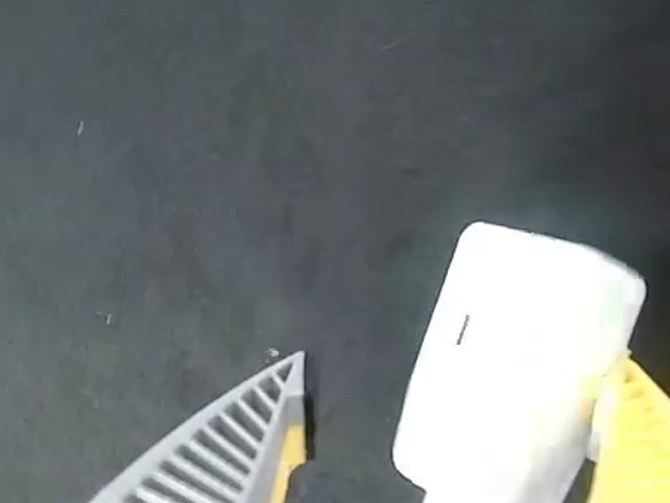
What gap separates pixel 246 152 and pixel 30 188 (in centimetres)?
7.7

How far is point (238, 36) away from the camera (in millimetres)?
183

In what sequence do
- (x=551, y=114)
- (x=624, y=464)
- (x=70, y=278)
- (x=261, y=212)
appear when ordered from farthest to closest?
(x=70, y=278) → (x=261, y=212) → (x=551, y=114) → (x=624, y=464)

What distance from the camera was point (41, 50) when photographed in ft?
0.71

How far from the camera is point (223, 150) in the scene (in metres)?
0.18

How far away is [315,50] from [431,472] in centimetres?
10.7

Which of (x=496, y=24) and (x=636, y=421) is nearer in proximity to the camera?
(x=636, y=421)

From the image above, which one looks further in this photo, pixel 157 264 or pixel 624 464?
pixel 157 264

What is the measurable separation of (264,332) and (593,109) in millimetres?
90

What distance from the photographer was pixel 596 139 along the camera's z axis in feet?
0.46

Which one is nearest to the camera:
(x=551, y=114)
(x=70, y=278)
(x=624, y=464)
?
(x=624, y=464)

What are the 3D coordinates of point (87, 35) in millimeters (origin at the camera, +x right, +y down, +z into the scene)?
(-74, -65, 208)

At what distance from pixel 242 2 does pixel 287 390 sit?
0.12 metres

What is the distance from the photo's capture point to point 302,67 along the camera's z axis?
173 millimetres

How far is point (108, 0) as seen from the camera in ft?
0.68

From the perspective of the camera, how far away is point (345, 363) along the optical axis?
0.16m

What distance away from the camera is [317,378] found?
0.16 meters

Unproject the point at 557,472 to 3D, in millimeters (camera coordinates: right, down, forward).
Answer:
(37, 37, 111)

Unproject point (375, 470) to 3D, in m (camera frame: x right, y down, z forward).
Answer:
(0.009, 0.049, 0.149)

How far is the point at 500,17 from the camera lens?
0.15 m

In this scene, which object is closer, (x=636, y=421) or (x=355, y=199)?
(x=636, y=421)

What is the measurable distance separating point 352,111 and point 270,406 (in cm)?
8.2
